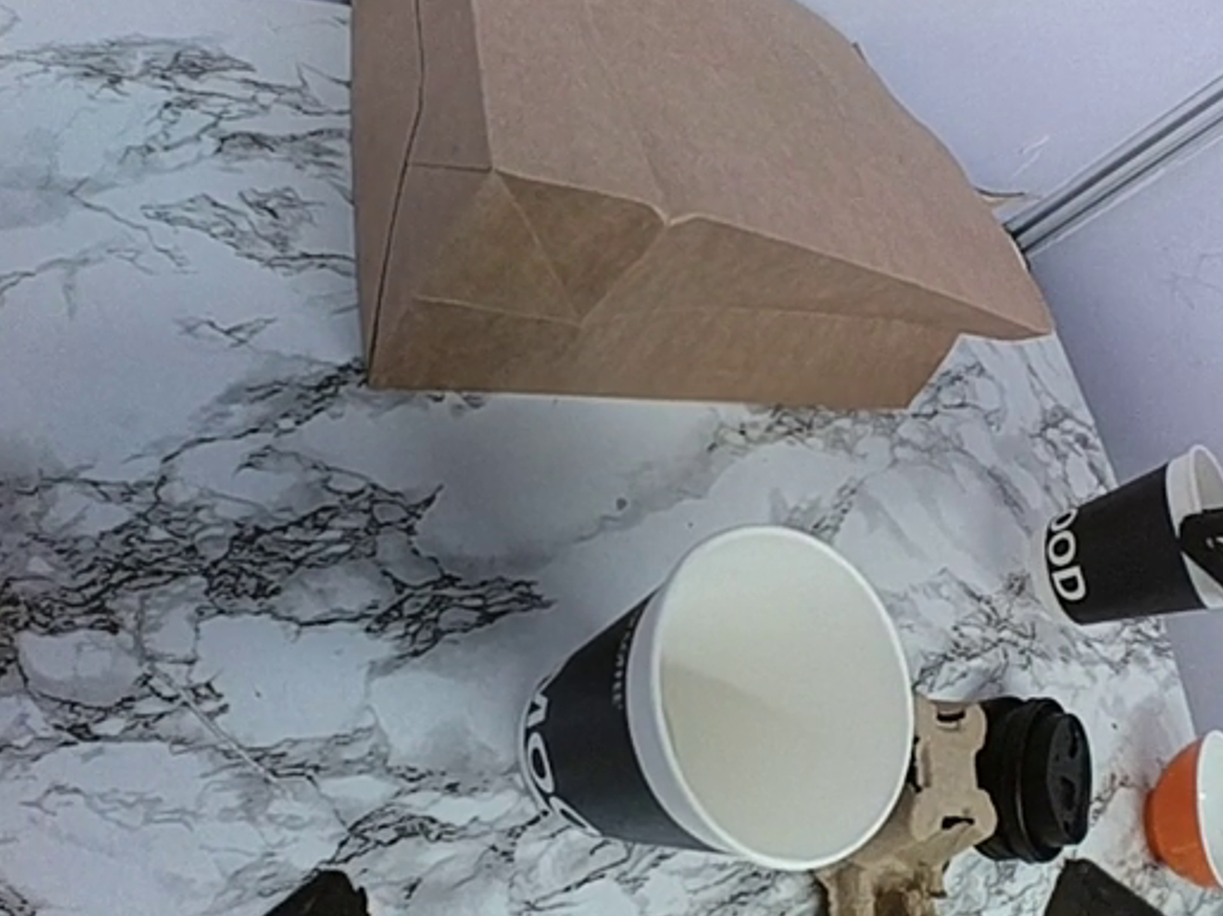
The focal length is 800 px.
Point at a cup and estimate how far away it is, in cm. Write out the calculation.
Location: (738, 719)
Opposite edges: (569, 658), (912, 723)
Apparent span = sqrt((912 - 569)^2 + (723 - 658)^2) = 349 px
Real span: about 9.9 cm
Distance from the camera = focal length * real span / apparent span = 800 * 9.9 / 349 = 22.7 cm
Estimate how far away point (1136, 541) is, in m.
0.37
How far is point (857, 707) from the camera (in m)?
0.23
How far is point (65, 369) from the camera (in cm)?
20.9
